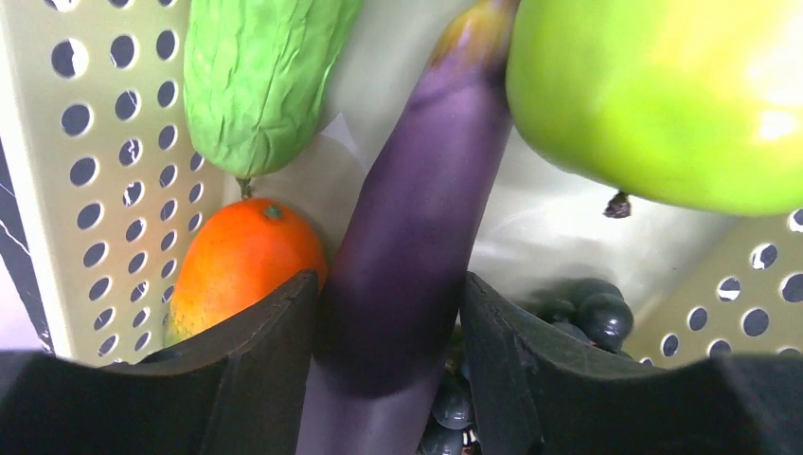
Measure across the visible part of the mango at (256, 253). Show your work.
Real size ≈ 5.6 cm
Opposite edges: (176, 282), (316, 232)
Size in the image = sqrt((316 - 176)^2 + (282 - 232)^2) = 149 px
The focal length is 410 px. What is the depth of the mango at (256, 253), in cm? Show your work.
Depth = focal length * real size / size in the image = 410 * 5.6 / 149 = 15.4 cm
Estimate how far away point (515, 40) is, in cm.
9.2
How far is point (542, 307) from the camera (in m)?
0.174
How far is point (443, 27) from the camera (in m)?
0.131
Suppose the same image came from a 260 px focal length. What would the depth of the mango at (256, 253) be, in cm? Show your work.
Depth = focal length * real size / size in the image = 260 * 5.6 / 149 = 9.8 cm
